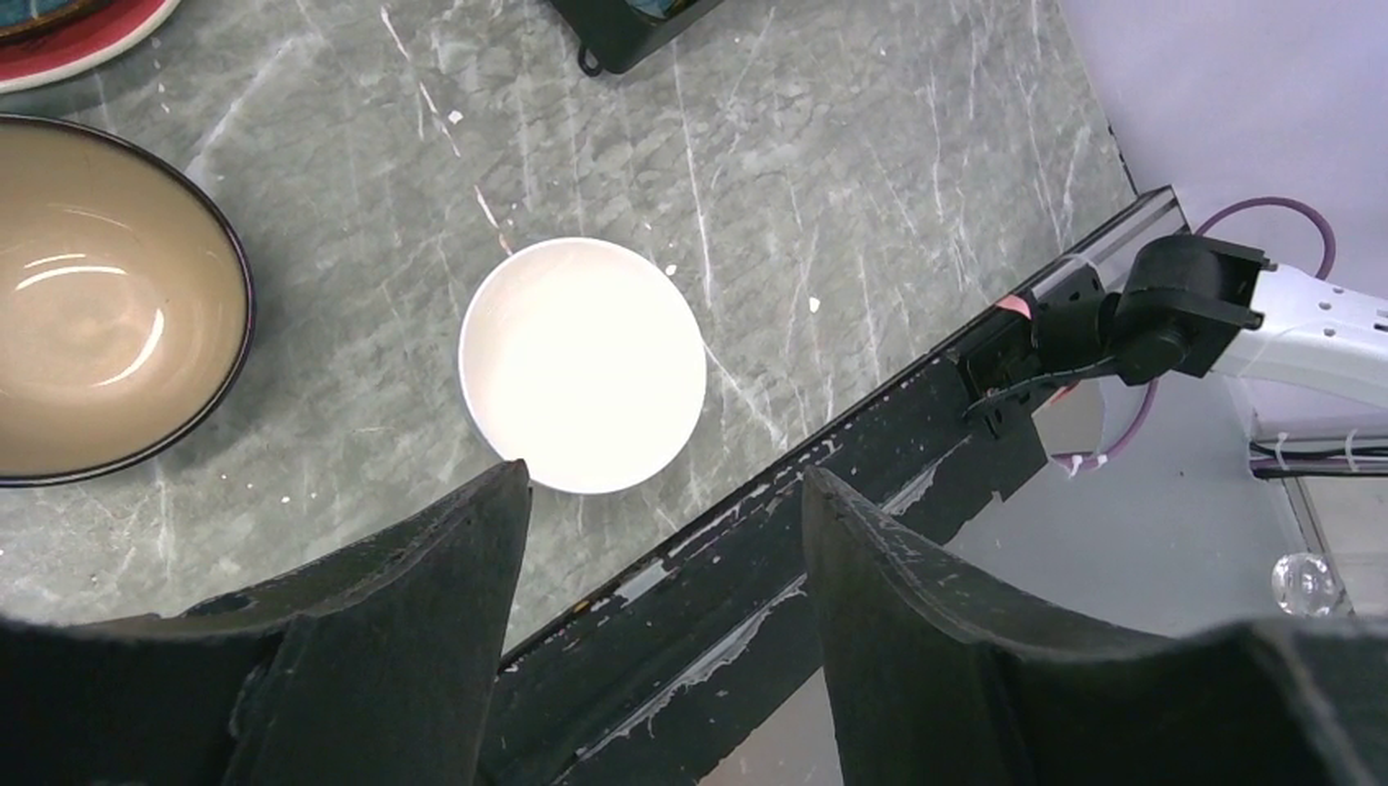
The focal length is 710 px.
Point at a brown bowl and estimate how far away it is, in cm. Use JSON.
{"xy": [128, 302], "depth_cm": 28.5}
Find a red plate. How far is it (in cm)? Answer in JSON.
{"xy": [54, 56], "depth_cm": 26.9}
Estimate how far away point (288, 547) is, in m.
0.312
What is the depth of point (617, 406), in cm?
35.5
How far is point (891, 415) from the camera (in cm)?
49.2
